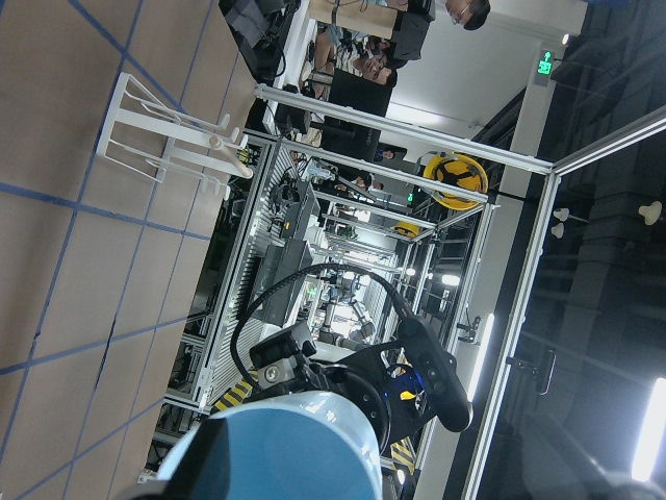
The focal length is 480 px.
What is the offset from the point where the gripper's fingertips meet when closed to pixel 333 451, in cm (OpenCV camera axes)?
(-1.4, 3.2, 5.7)

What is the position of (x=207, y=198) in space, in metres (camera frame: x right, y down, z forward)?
(-0.344, -0.143, 1.293)

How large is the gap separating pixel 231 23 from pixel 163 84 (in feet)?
1.36

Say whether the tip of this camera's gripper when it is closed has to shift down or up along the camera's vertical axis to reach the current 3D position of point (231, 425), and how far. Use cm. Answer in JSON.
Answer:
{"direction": "down", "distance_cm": 2.0}

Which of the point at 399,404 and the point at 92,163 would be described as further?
the point at 92,163

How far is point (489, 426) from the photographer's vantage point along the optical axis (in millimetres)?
1393

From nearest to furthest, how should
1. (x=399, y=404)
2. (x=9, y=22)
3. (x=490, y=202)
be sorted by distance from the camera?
(x=399, y=404)
(x=9, y=22)
(x=490, y=202)

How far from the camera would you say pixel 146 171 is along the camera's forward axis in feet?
2.94

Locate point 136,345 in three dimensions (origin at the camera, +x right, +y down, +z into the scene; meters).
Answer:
(-0.449, 0.211, 1.089)

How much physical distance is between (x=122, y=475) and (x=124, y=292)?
1.887 feet

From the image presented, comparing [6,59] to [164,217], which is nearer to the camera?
[6,59]

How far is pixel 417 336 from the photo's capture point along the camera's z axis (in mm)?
360

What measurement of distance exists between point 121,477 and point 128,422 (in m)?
0.17

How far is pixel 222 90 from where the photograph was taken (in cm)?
117.2

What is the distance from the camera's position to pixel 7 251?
59.0cm

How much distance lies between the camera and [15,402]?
0.69 m

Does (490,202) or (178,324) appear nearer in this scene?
(178,324)

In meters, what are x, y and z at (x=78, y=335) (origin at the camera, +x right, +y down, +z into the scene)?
(-0.437, 0.143, 0.819)

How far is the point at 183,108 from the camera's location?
3.222 ft

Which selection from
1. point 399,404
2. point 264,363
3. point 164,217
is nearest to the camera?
point 264,363

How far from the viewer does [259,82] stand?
4.860 ft

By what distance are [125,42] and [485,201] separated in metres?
1.60

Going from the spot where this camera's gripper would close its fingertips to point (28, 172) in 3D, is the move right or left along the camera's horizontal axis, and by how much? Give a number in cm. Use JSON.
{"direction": "left", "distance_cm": 38.8}

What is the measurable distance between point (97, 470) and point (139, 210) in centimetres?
59.4

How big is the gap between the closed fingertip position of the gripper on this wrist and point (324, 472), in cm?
7.1

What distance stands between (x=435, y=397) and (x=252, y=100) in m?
1.27

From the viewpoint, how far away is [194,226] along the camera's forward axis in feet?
4.07
